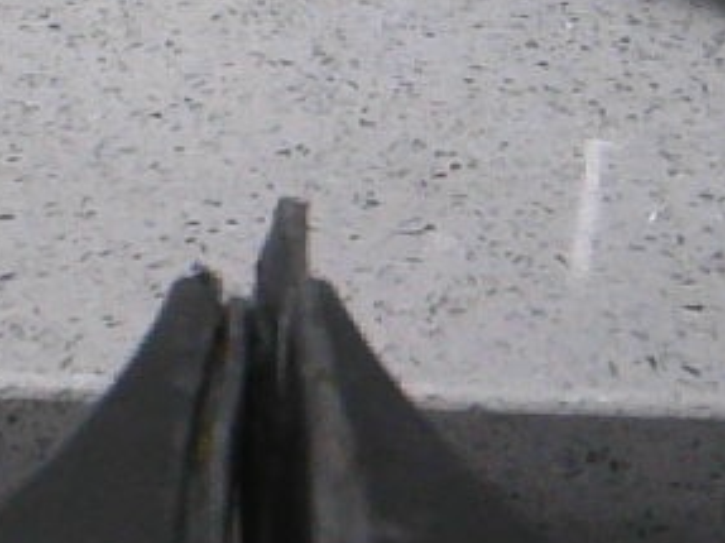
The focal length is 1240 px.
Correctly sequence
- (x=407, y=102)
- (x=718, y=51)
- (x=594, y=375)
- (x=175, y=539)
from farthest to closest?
(x=718, y=51)
(x=407, y=102)
(x=594, y=375)
(x=175, y=539)

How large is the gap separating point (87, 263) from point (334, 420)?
113 mm

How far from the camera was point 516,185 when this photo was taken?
225 millimetres

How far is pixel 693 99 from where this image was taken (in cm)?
25.2

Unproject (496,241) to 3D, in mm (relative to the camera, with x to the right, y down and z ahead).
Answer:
(22, -5, 212)

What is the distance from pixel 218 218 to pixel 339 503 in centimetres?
13.2

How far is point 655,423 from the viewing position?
0.189m

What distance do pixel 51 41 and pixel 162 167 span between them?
4.7 cm

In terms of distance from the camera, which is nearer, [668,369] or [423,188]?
[668,369]

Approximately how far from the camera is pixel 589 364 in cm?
19.3

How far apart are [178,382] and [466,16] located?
0.606 feet

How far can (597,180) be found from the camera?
8.99 inches

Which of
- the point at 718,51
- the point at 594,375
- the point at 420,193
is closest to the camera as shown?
the point at 594,375

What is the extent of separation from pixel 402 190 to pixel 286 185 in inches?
0.81

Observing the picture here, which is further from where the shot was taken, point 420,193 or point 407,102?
point 407,102

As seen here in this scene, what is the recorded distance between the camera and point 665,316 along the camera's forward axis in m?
0.203

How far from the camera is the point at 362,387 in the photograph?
0.323 feet

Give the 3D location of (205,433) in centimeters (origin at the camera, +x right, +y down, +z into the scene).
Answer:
(-1.2, 1.2, 9.9)

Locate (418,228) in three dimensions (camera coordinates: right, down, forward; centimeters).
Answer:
(0.9, -0.7, 21.3)

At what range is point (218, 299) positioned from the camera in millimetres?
120

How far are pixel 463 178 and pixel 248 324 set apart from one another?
4.14 inches

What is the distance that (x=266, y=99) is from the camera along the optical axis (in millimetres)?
237
